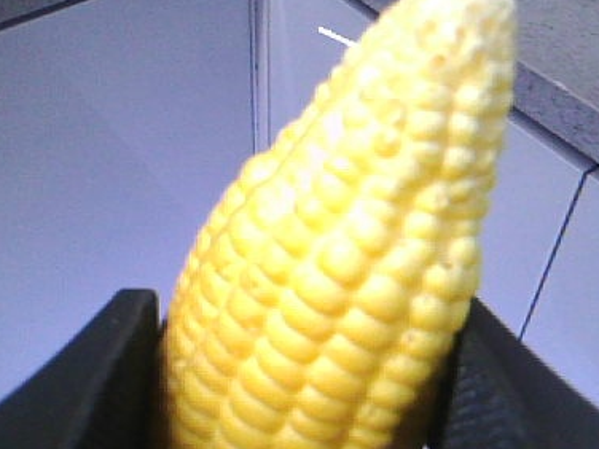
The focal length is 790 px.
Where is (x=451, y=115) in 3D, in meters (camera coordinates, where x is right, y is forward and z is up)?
(0.018, 0.092, 0.013)

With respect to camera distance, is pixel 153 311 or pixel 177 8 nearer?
pixel 153 311

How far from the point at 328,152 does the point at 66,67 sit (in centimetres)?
73.8

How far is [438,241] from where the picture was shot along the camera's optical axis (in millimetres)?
96

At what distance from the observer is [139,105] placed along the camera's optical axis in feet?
2.85

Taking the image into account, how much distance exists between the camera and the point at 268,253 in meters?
0.10

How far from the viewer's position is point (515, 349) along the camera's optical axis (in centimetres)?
10.0

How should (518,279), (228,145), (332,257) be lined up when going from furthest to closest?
1. (228,145)
2. (518,279)
3. (332,257)

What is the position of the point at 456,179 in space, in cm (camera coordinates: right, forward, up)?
(1.9, 9.4, 0.5)

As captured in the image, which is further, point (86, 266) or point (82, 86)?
point (86, 266)

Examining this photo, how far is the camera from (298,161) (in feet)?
0.32

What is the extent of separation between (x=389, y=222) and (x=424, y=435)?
0.111ft

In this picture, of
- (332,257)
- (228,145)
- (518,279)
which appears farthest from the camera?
(228,145)

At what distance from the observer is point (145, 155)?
92.7cm

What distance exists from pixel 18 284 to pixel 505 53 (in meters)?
0.94

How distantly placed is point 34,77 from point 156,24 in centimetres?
14.0

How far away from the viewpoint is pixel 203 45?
0.88m

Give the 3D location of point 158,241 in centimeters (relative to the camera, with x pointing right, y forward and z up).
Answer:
(-18.7, 106.3, -2.3)

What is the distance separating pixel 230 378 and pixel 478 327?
3.3 centimetres

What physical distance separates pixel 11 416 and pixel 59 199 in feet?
2.85

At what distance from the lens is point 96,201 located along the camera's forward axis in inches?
36.83

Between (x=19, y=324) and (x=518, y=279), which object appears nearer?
(x=518, y=279)

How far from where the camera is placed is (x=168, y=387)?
0.351ft
